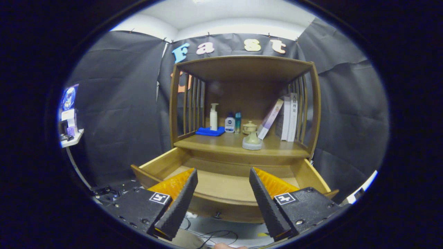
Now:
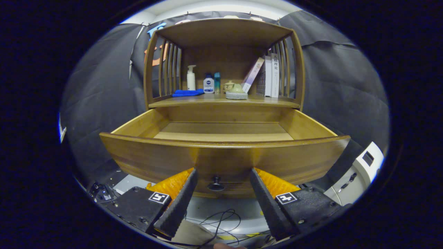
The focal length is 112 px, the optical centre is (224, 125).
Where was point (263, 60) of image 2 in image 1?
[282, 102]
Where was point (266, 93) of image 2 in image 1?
[283, 137]
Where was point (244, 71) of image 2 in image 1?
[264, 112]
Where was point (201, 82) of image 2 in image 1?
[223, 121]
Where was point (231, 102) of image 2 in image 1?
[246, 153]
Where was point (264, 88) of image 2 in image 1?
[282, 132]
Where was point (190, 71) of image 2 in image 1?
[213, 109]
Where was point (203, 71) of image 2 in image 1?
[225, 109]
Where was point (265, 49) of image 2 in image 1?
[285, 85]
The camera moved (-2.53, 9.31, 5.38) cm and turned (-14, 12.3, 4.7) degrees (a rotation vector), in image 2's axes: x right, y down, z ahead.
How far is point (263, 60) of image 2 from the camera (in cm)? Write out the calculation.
In image 1: (282, 102)
Lens distortion: too large to triangulate
Estimated depth ≈ 42.0 cm
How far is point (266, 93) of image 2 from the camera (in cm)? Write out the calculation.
In image 1: (283, 137)
Lens distortion: too large to triangulate
Estimated depth ≈ 49.0 cm
